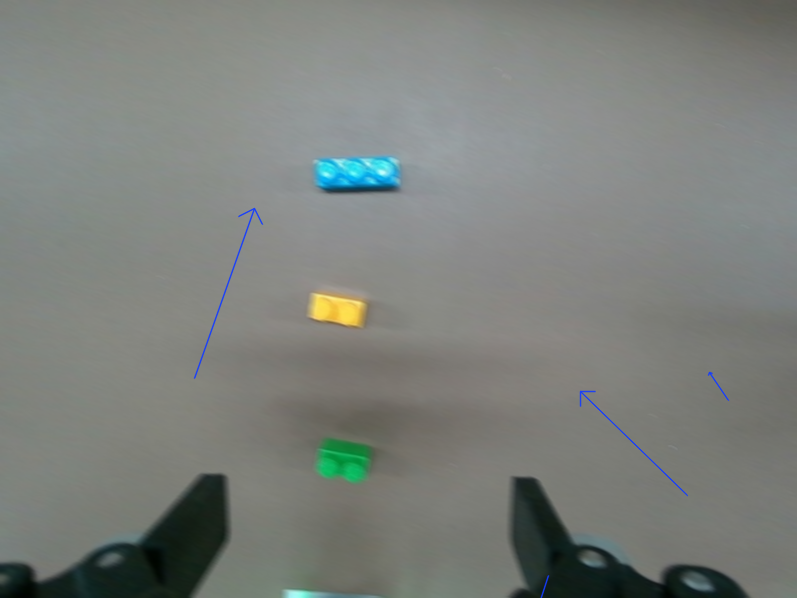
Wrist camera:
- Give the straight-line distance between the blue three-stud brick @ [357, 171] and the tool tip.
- around 44.6 cm
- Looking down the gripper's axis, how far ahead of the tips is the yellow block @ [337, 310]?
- around 41.9 cm
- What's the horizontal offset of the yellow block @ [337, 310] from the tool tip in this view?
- 6.8 cm left
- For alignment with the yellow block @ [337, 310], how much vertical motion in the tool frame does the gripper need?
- 1.9 cm up
